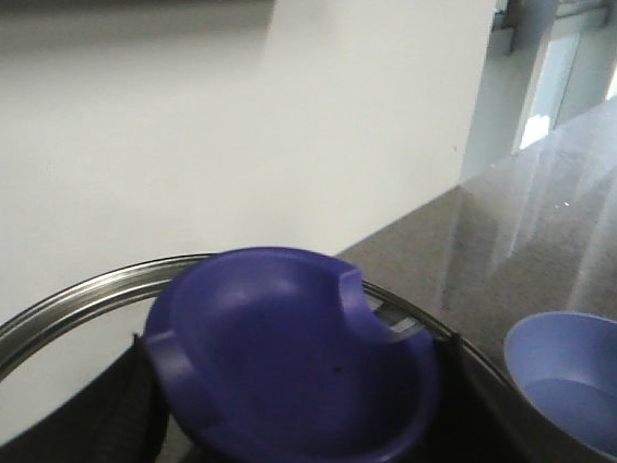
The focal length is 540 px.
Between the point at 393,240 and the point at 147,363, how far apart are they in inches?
22.01

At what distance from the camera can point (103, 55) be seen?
0.323m

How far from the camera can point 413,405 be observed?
0.342ft

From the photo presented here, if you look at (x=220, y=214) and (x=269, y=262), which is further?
(x=220, y=214)

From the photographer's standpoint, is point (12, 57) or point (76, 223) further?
point (76, 223)

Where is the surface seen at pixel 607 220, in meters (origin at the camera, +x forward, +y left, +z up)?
(0.736, -0.402, 0.016)

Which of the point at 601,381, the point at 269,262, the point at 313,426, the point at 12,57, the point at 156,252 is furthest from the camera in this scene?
the point at 601,381

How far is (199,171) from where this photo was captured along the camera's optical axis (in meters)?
0.417

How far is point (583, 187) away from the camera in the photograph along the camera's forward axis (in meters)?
0.819

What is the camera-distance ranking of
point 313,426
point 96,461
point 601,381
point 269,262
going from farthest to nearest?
point 601,381
point 269,262
point 313,426
point 96,461

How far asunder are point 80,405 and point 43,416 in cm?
25.9

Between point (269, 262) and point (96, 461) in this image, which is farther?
point (269, 262)

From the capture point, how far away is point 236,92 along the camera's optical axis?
413 mm

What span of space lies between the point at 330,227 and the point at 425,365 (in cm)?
48.5

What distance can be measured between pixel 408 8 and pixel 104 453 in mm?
539

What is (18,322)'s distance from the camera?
0.167 metres

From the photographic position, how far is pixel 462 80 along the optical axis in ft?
2.250

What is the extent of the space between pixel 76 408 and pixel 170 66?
317mm

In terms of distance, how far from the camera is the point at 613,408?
43.0 cm

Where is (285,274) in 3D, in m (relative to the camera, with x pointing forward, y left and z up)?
(0.134, 0.006, -0.011)

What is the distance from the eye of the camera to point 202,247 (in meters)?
0.454

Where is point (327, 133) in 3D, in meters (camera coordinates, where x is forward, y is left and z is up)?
(0.520, -0.018, 0.095)

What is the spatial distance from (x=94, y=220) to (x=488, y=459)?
329 millimetres
